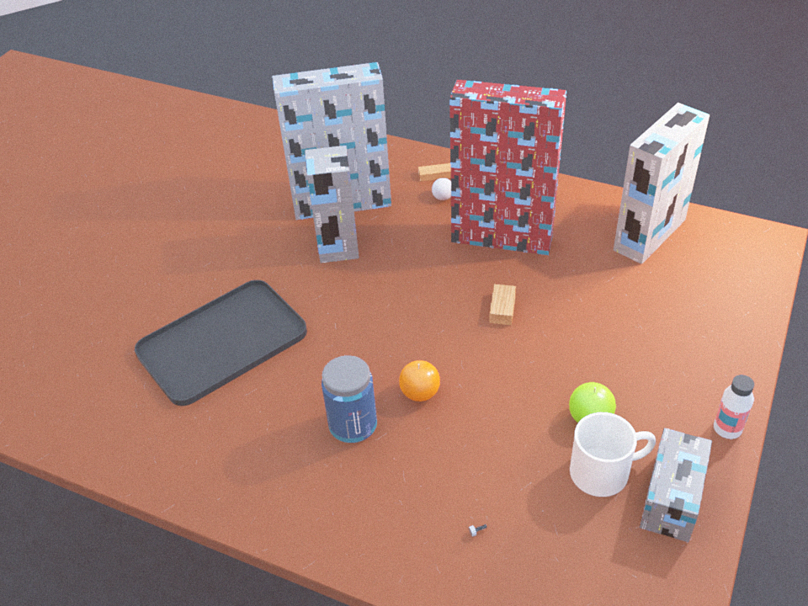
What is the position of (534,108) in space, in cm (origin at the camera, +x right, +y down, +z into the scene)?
(20.6, -30.9, 144.2)

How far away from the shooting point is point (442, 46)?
381.6 centimetres

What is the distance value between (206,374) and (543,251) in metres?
0.64

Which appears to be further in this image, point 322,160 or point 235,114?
point 235,114

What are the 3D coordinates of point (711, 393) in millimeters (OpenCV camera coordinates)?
(480, 141, 1416)

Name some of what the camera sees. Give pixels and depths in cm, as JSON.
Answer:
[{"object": "box", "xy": [505, 164], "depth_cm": 153.3}]

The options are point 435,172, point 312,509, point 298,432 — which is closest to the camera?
point 312,509

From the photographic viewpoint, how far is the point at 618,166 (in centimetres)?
319.3

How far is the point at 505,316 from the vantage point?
152.2 cm

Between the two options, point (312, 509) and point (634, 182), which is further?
point (634, 182)

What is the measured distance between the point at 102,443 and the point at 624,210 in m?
0.95

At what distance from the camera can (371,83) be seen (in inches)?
61.90

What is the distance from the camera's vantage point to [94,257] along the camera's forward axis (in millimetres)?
1704

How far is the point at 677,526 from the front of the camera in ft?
4.01

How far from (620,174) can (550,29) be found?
1021mm

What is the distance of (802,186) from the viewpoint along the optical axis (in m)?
3.07

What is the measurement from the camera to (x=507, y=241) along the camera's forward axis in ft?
5.43

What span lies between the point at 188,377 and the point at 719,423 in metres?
0.83
